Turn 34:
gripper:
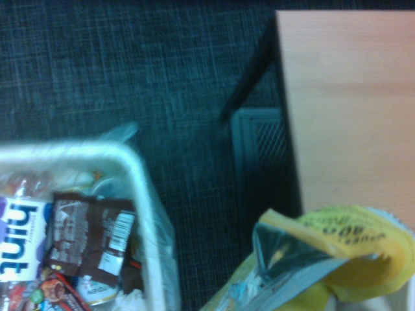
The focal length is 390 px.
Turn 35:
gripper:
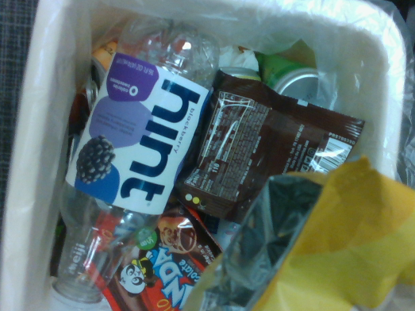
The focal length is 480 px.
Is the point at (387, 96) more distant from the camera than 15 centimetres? yes
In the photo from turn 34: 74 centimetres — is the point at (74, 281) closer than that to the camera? yes
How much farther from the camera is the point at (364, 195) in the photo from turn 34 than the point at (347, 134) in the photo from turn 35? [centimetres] 10
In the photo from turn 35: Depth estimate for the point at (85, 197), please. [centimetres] 30
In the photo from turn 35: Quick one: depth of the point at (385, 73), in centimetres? 29
